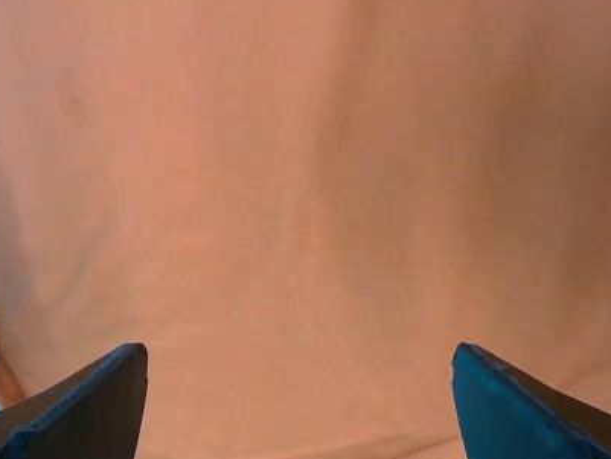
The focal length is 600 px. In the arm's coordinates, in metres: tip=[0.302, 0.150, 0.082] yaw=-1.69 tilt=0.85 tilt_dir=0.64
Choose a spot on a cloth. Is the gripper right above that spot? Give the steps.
Cloth: pixel (296, 153)
Where the gripper would land: (426, 289)
Gap right in the image ≈ -0.053 m
Gap up in the image ≈ 0.043 m
Image right, in the arm's axes = (cos(yaw), sin(yaw)) = (cos(-1.69), sin(-1.69)) = (-0.119, -0.993)
Image up, in the arm's axes = (-sin(yaw), cos(yaw)) = (0.993, -0.119)
Move = gap right · image right + gap up · image up = -0.053 · (-0.119, -0.993) + 0.043 · (0.993, -0.119) = (0.049, 0.048) m
Target = tip + move = (0.302, 0.150) + (0.049, 0.048) = (0.351, 0.198) m
Length of the move = √(0.049² + 0.048²) = 0.069 m
Lined up (within 0.02 m)? 0.069 ≥ 0.02, so no
